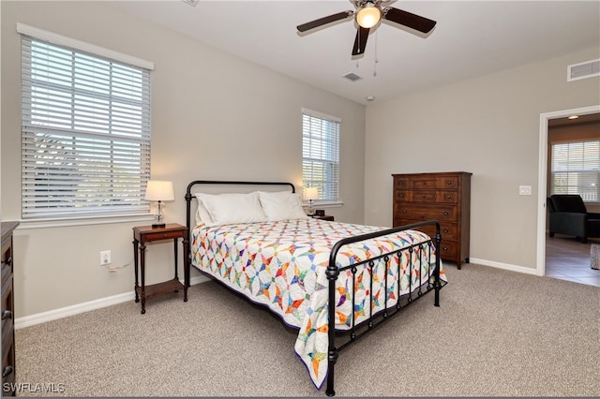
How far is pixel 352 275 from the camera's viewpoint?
1719 mm

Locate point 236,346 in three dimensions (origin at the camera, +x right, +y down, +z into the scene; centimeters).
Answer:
(-46, 107, 201)

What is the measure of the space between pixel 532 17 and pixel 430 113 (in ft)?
6.57

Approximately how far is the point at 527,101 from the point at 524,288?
2.49 meters

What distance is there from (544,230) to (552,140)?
438 cm

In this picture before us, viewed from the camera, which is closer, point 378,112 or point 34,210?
point 34,210

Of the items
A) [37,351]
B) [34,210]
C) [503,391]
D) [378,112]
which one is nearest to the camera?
[503,391]

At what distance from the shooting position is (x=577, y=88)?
3395 millimetres

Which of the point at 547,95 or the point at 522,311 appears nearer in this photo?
the point at 522,311

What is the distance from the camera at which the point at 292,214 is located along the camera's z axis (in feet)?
11.8

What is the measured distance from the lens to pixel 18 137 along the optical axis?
2217 mm

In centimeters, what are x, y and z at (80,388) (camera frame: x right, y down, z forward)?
(-125, 107, 156)

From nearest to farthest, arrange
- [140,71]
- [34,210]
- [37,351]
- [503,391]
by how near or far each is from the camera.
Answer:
1. [503,391]
2. [37,351]
3. [34,210]
4. [140,71]

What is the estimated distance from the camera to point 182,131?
311cm

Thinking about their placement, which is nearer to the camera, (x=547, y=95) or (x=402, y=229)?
(x=402, y=229)

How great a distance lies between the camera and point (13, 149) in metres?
2.20

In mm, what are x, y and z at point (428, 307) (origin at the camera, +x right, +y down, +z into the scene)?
(1227, 1031, 2621)

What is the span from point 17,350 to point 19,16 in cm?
255

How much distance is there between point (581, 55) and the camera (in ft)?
11.0

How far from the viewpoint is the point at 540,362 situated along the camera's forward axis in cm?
180

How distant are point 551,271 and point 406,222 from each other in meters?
1.97

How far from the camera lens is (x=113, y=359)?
1.83 m

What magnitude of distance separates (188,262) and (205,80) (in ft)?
7.04
